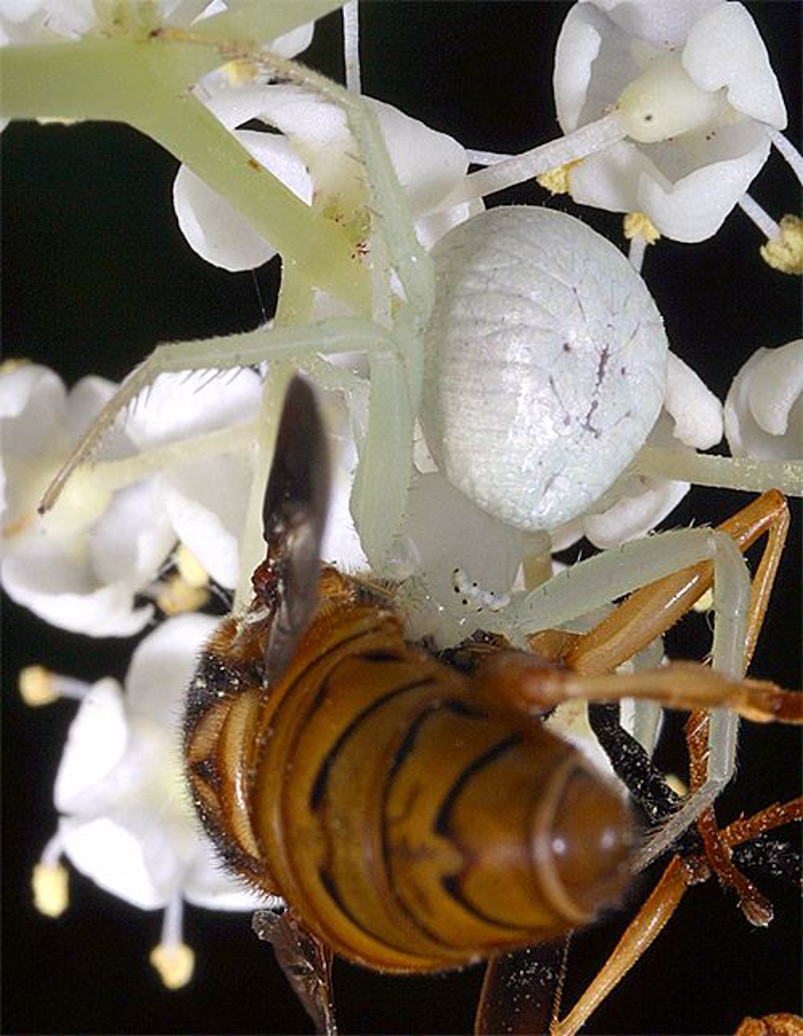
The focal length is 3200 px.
depth of the white flower at 140,795:
6.2 centimetres.
the crab spider depth (from camera):
4.9 centimetres.
pixel 116,827 observed depth:
6.1 centimetres.
